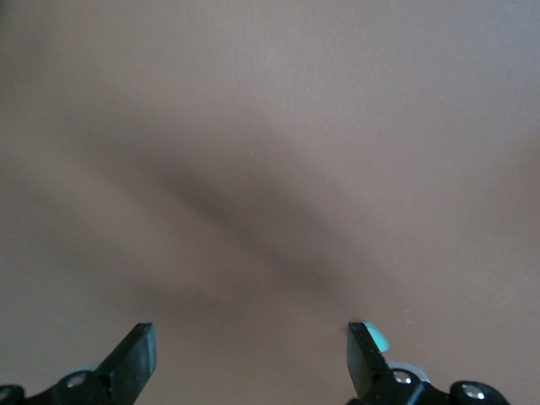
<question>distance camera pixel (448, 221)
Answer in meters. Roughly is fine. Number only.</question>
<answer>0.22</answer>
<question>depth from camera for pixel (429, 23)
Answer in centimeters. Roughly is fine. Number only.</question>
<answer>19</answer>
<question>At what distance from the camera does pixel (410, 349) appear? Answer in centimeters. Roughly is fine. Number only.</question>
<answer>25</answer>
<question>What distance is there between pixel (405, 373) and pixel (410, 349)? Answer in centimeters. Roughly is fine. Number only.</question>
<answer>17</answer>
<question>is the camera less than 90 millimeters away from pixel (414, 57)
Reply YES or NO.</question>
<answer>NO</answer>
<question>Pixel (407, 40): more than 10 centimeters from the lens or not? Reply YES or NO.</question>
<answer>YES</answer>
